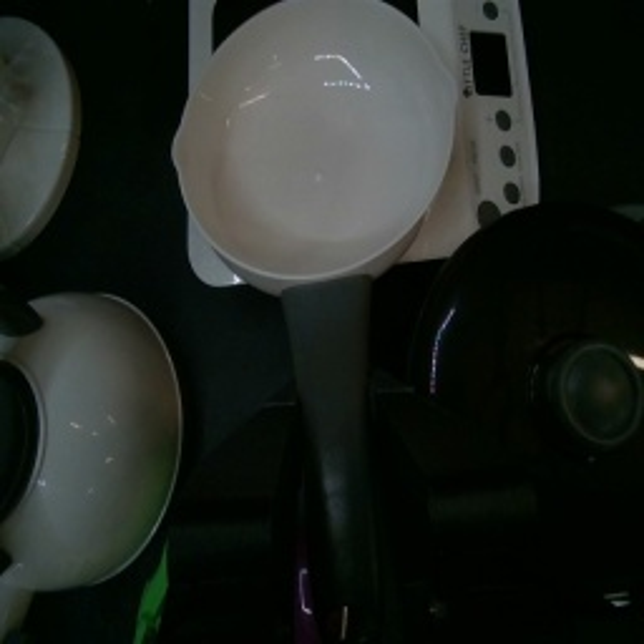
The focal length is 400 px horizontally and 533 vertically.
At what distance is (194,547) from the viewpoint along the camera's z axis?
69 millimetres

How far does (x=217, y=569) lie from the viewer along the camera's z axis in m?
0.069

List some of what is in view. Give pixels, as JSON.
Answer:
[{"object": "stove", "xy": [494, 127]}, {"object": "pan", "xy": [308, 147]}]

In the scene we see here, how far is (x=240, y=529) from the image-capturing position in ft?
0.230

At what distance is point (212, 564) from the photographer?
69mm
